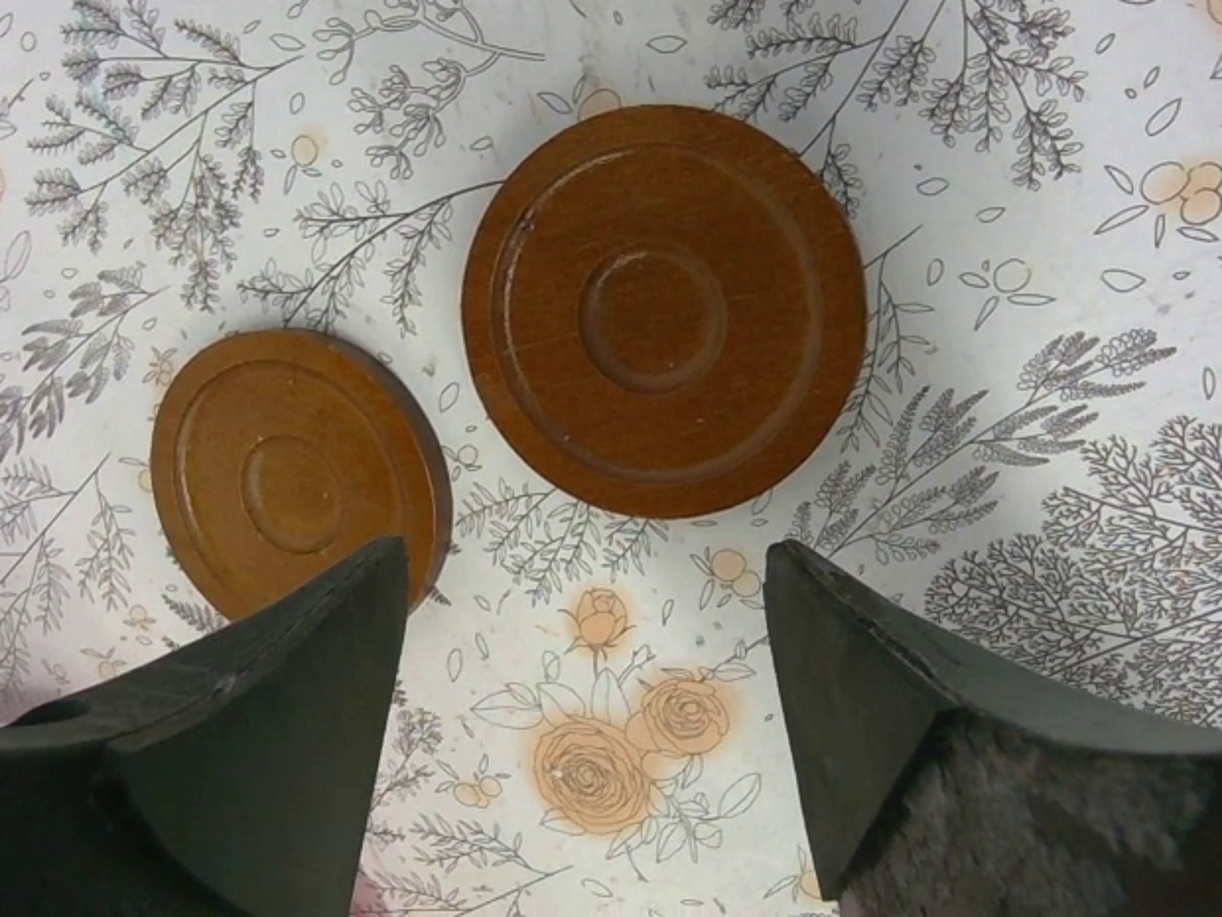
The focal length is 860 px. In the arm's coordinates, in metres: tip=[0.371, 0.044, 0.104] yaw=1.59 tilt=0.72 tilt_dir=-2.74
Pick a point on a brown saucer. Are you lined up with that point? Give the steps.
Brown saucer: at (665, 290)
Spot straight below the gripper: (691, 451)
Gap right in the picture: about -0.008 m
Gap up in the picture: about 0.042 m
Picture right, in the arm's axes = (cos(yaw), sin(yaw)) = (cos(1.59), sin(1.59)) = (-0.019, 1.000)
Picture up, in the arm's axes = (-sin(yaw), cos(yaw)) = (-1.000, -0.019)
Move = gap right * picture right + gap up * picture up = -0.008 * (-0.019, 1.000) + 0.042 * (-1.000, -0.019) = (-0.042, -0.009) m
Goal = tip + move = (0.371, 0.044) + (-0.042, -0.009) = (0.329, 0.035) m
Length of the move = sqrt((-0.042)^2 + (-0.009)^2) = 0.043 m
Lined up (within 0.02 m)? 0.043 >= 0.02, so no
